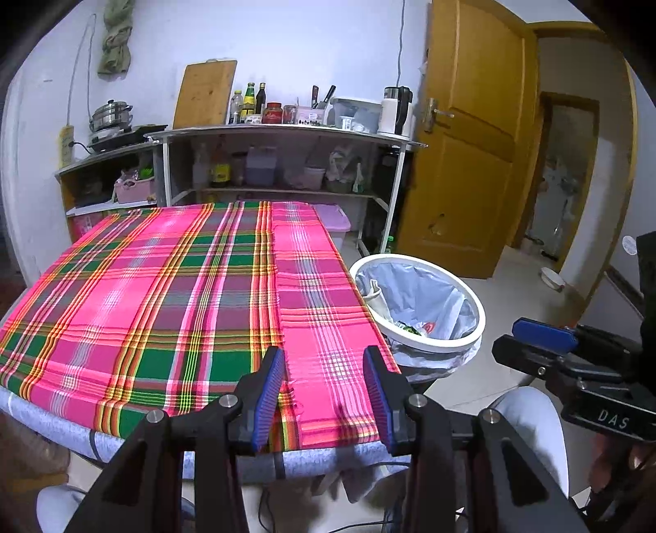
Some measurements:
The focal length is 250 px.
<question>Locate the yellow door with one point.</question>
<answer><467, 164></answer>
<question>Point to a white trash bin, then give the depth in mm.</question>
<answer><475, 303>, 388 mm</answer>
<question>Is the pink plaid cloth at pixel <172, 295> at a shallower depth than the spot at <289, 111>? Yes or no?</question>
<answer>yes</answer>
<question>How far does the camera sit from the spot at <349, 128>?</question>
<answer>approximately 879 mm</answer>
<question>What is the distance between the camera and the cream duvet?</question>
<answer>This image doesn't seem to have a cream duvet in it.</answer>
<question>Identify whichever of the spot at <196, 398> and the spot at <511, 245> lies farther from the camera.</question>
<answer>the spot at <511, 245></answer>
